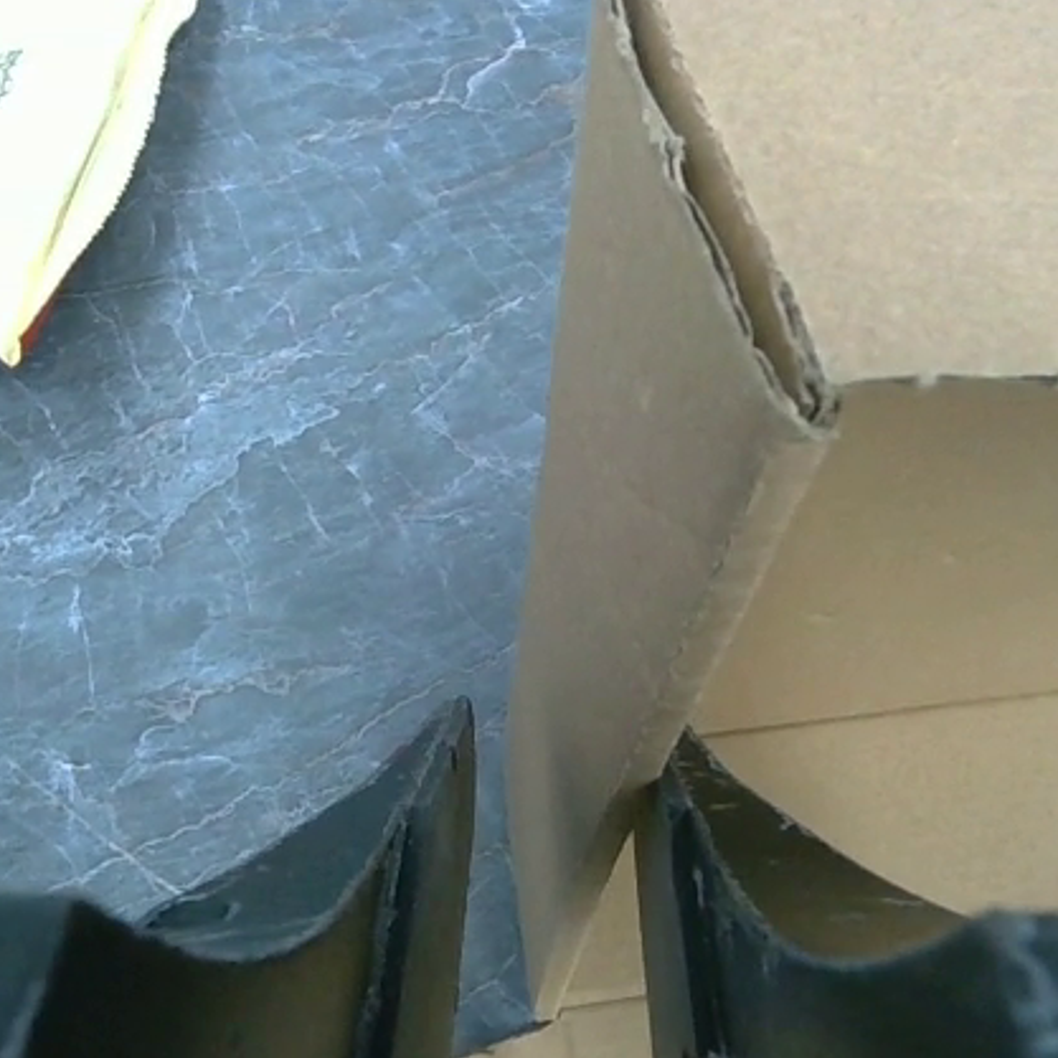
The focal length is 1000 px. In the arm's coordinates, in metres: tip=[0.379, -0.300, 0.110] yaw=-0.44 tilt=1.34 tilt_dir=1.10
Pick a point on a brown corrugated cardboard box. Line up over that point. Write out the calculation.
Brown corrugated cardboard box: pixel (808, 305)
Spot straight below the gripper: (550, 728)
Offset right in the picture: about 0.008 m
Offset up in the picture: about -0.001 m
Picture right, in the arm's axes = (cos(yaw), sin(yaw)) = (cos(-0.44), sin(-0.44)) = (0.905, -0.426)
Picture up, in the arm's axes = (-sin(yaw), cos(yaw)) = (0.426, 0.905)
Move = offset right * picture right + offset up * picture up = 0.008 * (0.905, -0.426) + (-0.001) * (0.426, 0.905) = (0.007, -0.004) m
New position = tip + move = (0.379, -0.300) + (0.007, -0.004) = (0.386, -0.304) m
Distance to move = sqrt(0.007^2 + (-0.004)^2) = 0.008 m
Lined up already (within 0.02 m)? 0.008 < 0.02, so yes
